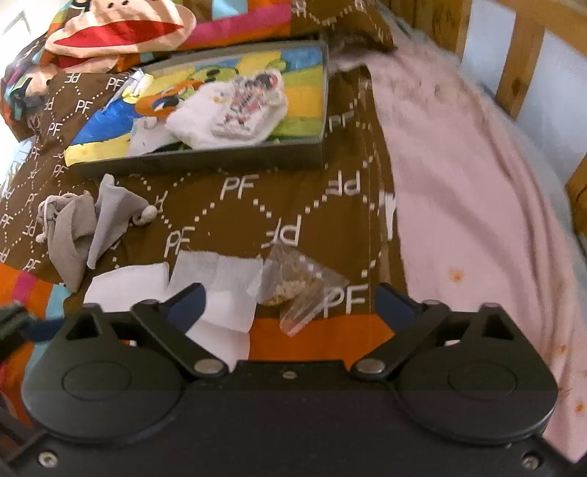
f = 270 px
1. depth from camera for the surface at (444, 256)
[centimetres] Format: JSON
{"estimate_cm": 19.6}
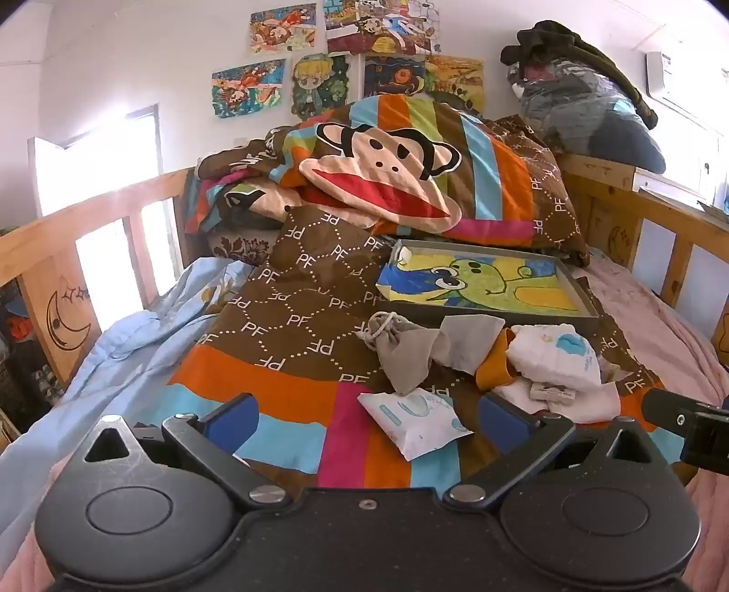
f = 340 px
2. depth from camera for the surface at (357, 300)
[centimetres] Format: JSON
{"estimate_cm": 55.5}
